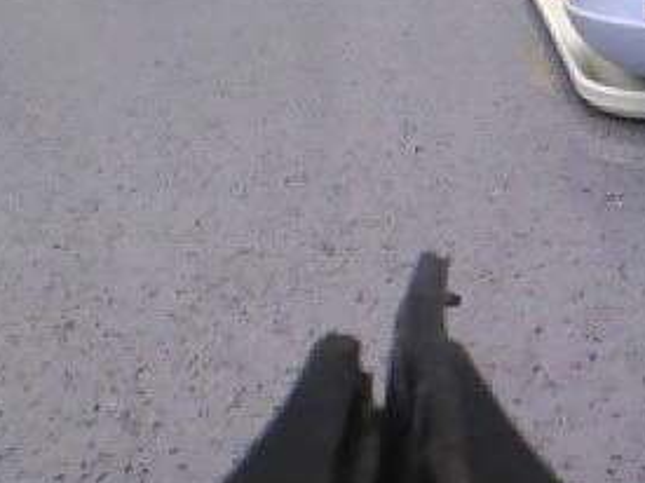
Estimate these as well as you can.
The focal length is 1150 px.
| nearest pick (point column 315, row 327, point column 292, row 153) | Point column 315, row 327 |
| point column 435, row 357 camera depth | 11.4 centimeters |
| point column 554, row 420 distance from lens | 28.9 centimeters |
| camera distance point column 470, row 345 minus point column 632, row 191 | -7.9 centimeters |
